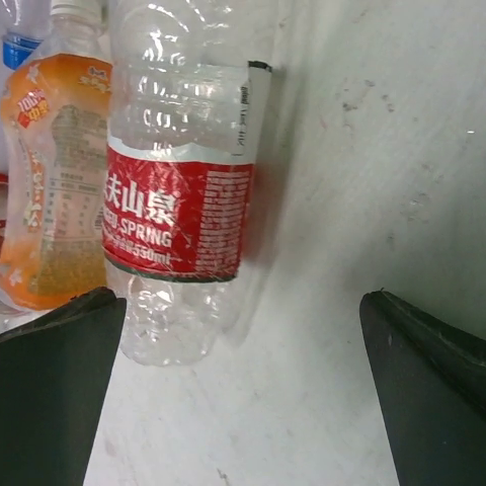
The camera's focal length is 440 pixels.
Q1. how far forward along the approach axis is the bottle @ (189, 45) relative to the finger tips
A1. 73 mm

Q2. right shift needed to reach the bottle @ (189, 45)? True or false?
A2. False

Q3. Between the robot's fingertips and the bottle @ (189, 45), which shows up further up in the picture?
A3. The bottle @ (189, 45)

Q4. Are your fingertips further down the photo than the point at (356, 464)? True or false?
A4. False

